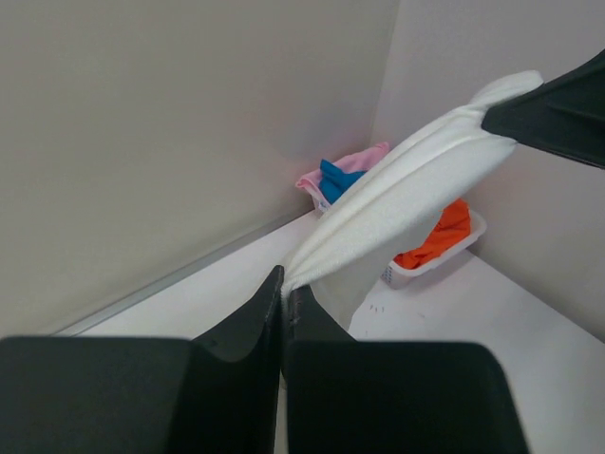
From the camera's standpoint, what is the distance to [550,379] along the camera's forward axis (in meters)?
0.651

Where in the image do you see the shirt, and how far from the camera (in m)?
(407, 198), 0.175 m

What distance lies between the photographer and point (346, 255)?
5.59 inches

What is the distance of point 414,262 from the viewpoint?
0.721 m

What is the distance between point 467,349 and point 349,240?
0.113 metres

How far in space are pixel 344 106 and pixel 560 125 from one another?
65.0 cm

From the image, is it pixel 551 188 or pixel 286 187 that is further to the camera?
pixel 286 187

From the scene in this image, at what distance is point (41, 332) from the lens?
2.111ft

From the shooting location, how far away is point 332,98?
0.795m

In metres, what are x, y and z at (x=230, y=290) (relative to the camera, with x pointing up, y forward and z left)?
(-0.127, 0.750, 0.145)

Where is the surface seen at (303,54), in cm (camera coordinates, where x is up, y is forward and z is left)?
(31.1, 67.2, -0.2)

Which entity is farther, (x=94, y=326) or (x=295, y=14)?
(x=94, y=326)

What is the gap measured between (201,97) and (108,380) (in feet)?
2.014

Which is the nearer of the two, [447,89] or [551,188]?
[551,188]

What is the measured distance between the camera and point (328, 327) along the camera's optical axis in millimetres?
86

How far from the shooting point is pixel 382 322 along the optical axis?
0.717 m

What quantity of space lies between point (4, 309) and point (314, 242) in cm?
64.7

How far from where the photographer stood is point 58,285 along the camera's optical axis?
0.611m
